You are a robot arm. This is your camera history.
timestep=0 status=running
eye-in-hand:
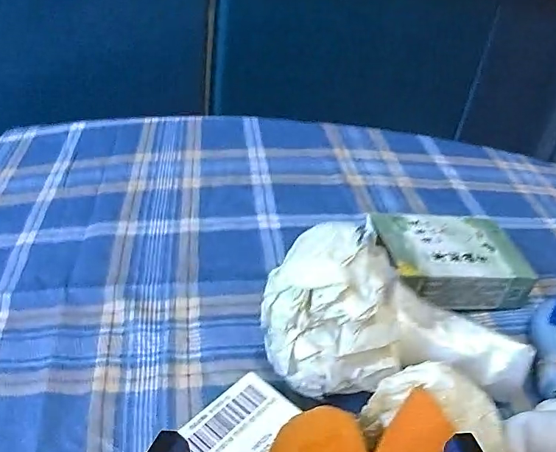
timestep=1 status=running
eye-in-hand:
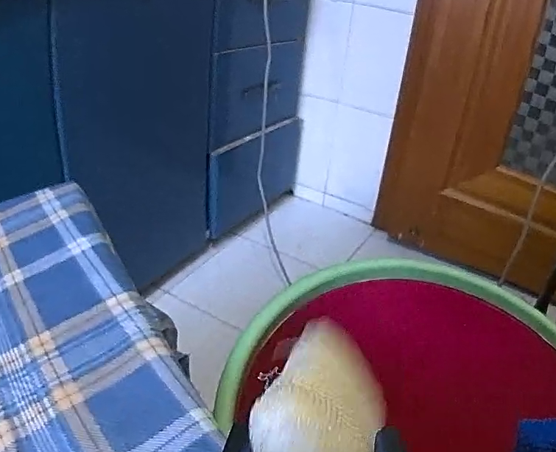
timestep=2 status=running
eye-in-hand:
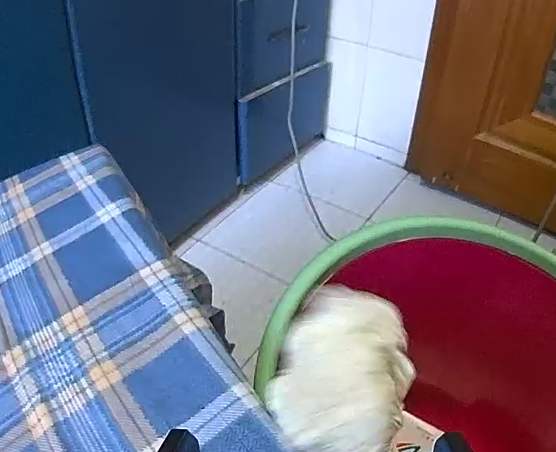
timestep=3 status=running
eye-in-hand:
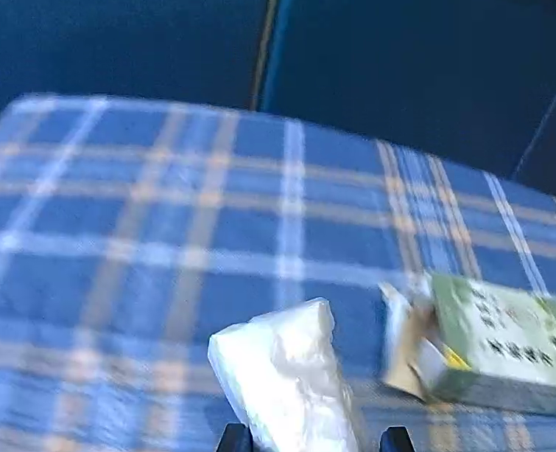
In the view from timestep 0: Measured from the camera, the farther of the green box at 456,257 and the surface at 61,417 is the green box at 456,257.
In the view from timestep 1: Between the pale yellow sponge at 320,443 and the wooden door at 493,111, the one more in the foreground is the pale yellow sponge.
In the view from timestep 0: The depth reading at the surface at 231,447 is 14.2 cm.
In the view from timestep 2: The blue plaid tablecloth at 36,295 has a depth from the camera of 22.1 cm.
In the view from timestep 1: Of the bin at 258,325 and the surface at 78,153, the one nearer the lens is the bin at 258,325.
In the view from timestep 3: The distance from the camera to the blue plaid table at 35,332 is 17.6 cm.
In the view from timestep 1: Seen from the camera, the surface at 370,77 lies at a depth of 117.9 cm.
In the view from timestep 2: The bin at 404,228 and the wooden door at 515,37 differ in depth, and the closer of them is the bin.
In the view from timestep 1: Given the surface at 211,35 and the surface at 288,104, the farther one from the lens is the surface at 288,104.
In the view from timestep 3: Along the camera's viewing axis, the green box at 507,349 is 16.5 cm out.
